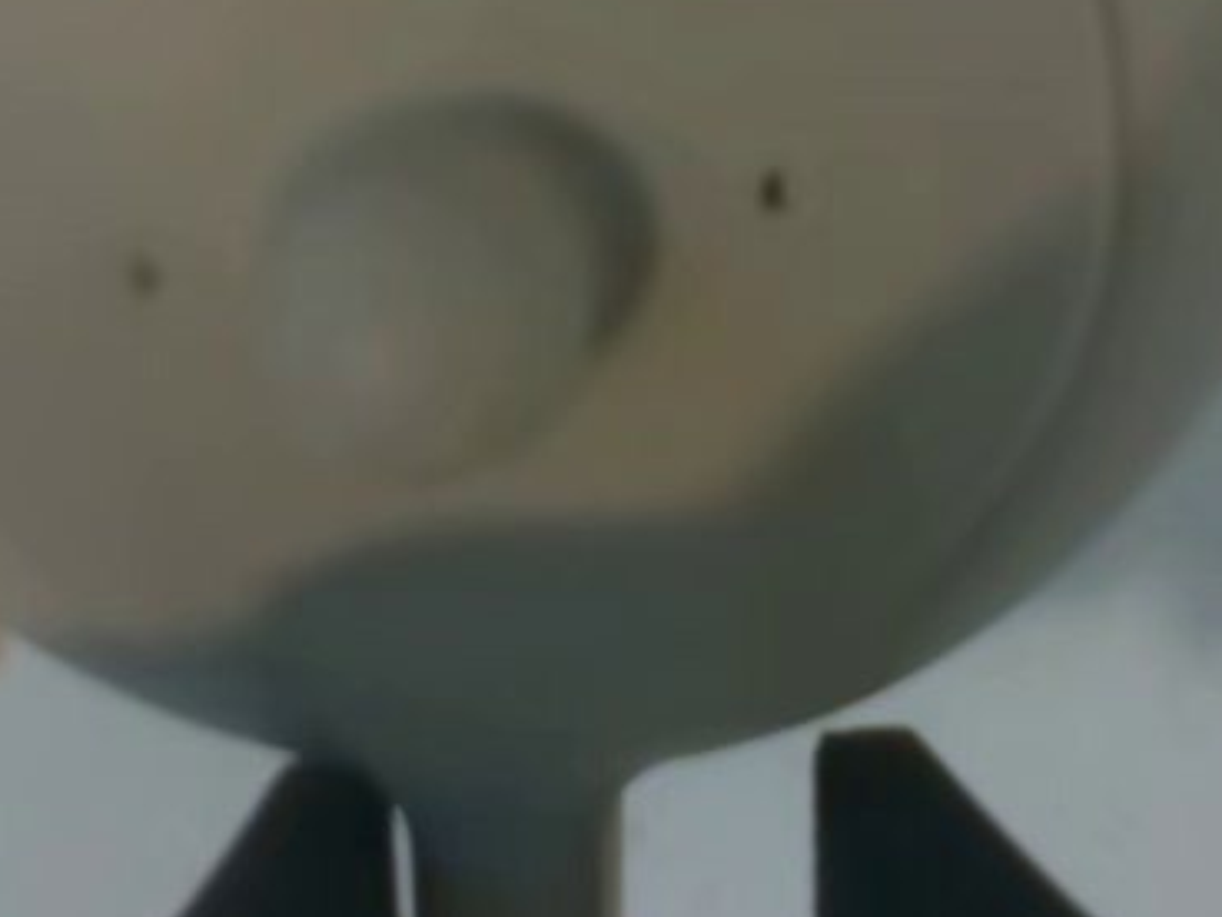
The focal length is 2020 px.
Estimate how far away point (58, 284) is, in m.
0.097
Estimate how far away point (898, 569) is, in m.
0.104
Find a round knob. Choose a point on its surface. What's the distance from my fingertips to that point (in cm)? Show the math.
Where the fingertips would meet: at (563, 832), depth: about 12.0 cm
Round knob: at (459, 250), depth: about 9.4 cm
Ahead = object depth - fingertip depth = 9.4 - 12.0 = -2.6 cm
Right of the fingertips: about -0.5 cm
Down from the fingertips: about -3.3 cm
Straight-line distance = sqrt(ahead^2 + right^2 + down^2) = sqrt((-2.6)^2 + (-0.5)^2 + (-3.3)^2) = 4.2 cm
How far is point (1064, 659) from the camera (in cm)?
18.4
